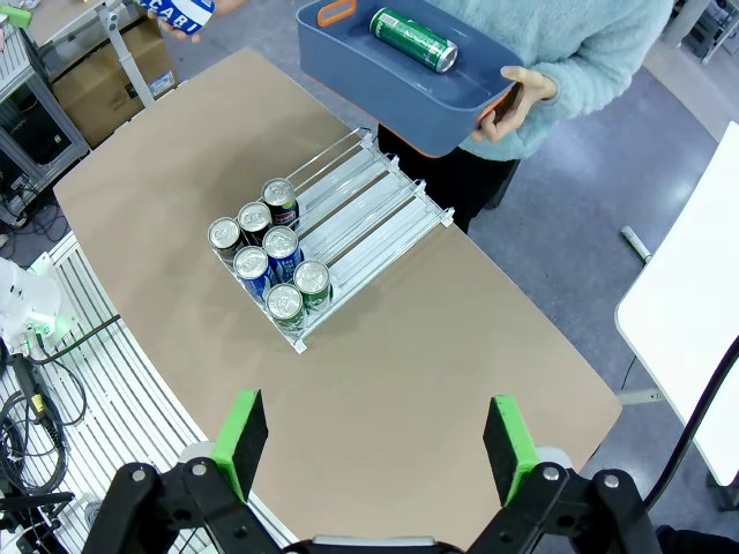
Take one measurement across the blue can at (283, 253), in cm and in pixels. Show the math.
Physical size: about 4.5 cm
Opposite edges: (269, 259), (298, 247)
Apparent size = sqrt((298 - 269)^2 + (259 - 247)^2) = 31 px
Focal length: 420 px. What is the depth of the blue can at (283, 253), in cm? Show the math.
Distance = focal length * physical size / apparent size = 420 * 4.5 / 31 = 61.0 cm
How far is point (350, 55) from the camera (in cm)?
48.5
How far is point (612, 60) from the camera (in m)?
0.526
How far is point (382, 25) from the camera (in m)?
0.562
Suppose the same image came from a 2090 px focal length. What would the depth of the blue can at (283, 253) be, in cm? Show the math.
Distance = focal length * physical size / apparent size = 2090 * 4.5 / 31 = 303.4 cm
